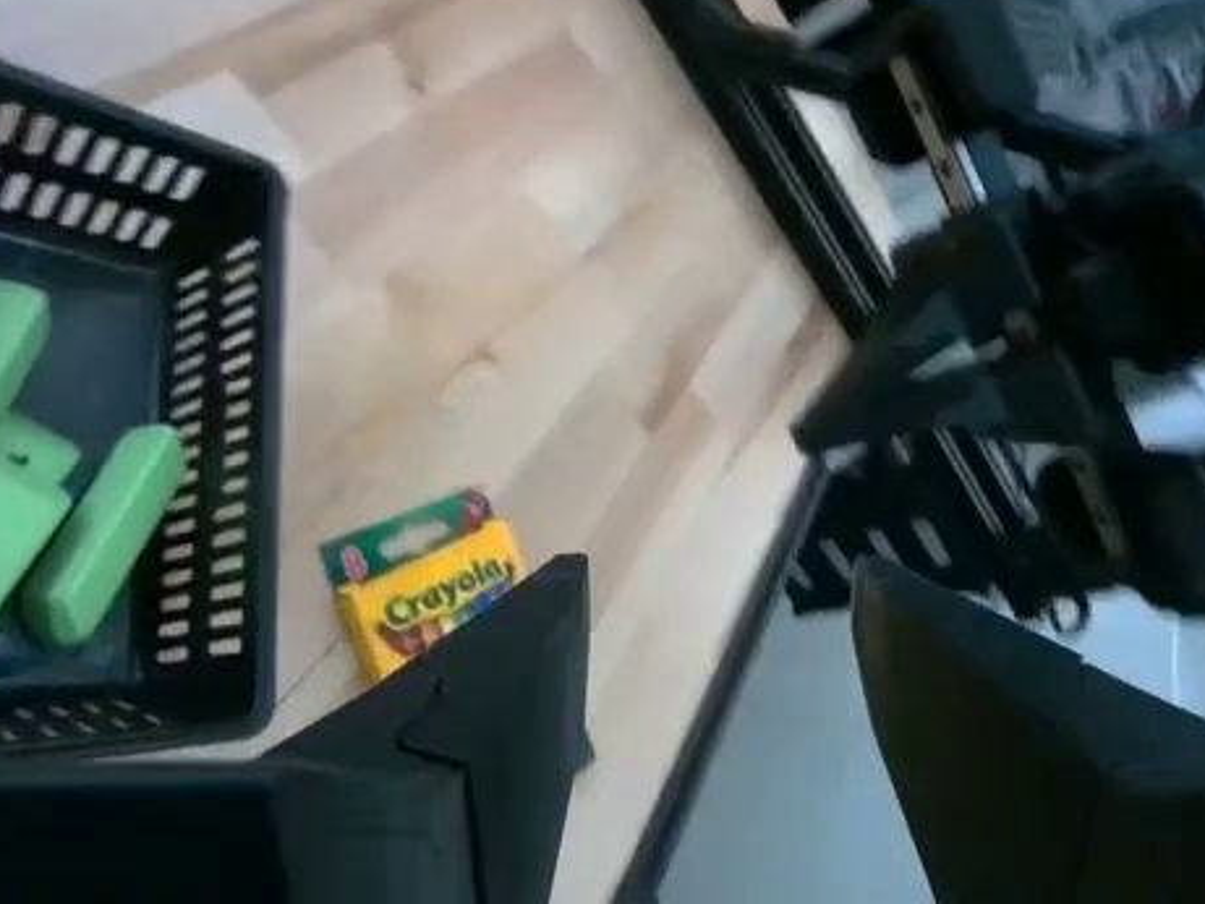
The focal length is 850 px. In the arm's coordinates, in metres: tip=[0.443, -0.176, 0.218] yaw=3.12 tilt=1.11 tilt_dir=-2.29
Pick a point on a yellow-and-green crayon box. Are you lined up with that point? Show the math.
Yellow-and-green crayon box: at (432, 594)
Where the gripper would land if it went straight down: (139, 691)
Error right in the picture ≈ 0.089 m
Error up in the picture ≈ 0.042 m
Picture right, in the arm's axes = (cos(yaw), sin(yaw)) = (cos(3.12), sin(3.12)) = (-1.000, 0.022)
Picture up, in the arm's axes = (-sin(yaw), cos(yaw)) = (-0.022, -1.000)
Move = error right · picture right + error up · picture up = 0.089 · (-1.000, 0.022) + 0.042 · (-0.022, -1.000) = (-0.090, -0.040) m
Target = tip + move = (0.443, -0.176) + (-0.090, -0.040) = (0.353, -0.216) m
Length of the move = √((-0.090)² + (-0.040)²) = 0.098 m
Lined up (within 0.02 m)? 0.098 ≥ 0.02, so no
